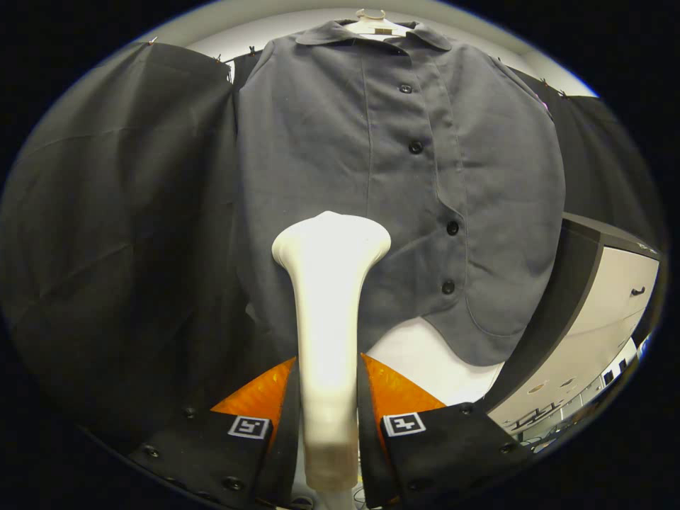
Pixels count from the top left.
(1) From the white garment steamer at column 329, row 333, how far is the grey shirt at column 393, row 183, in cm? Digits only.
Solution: 20.0
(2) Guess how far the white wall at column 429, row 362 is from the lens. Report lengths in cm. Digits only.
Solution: 25.9
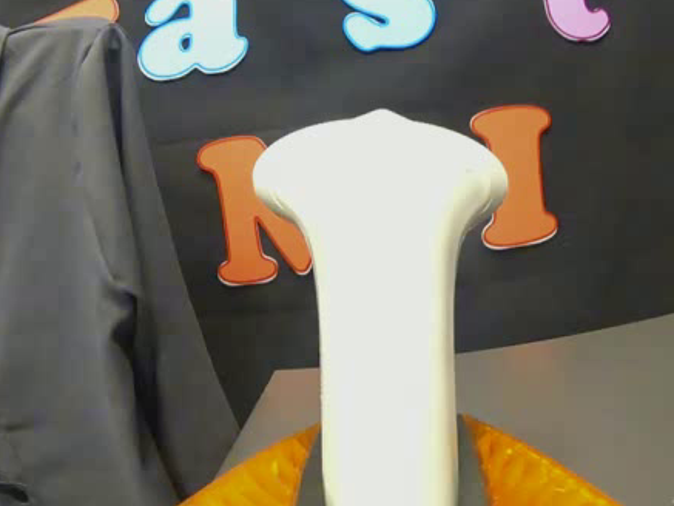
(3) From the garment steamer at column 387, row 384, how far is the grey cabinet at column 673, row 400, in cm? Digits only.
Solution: 38.1
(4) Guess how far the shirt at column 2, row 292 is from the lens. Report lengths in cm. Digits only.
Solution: 33.0
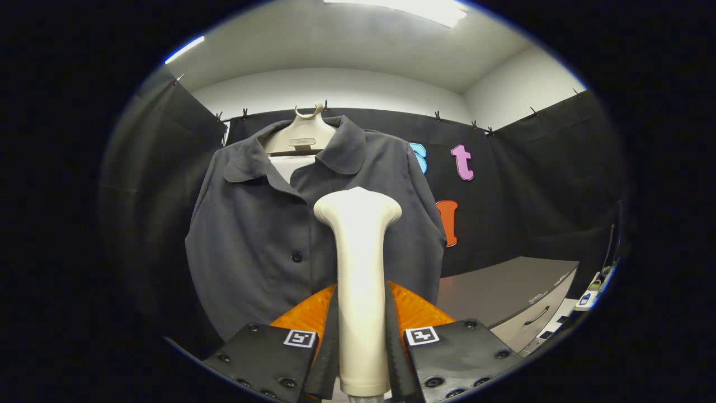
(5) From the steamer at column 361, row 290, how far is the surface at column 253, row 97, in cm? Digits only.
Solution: 236.4
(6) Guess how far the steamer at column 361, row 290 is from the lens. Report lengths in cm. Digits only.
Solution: 11.1
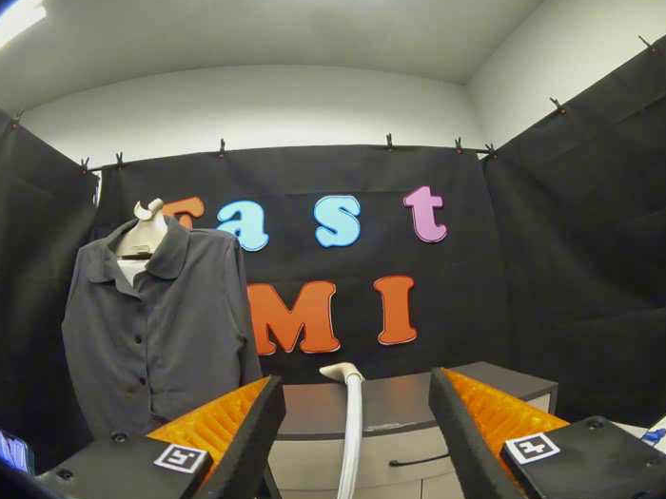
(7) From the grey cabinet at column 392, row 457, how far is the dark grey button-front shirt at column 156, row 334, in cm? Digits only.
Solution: 51.7
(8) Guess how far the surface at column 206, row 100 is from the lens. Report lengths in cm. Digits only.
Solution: 206.5
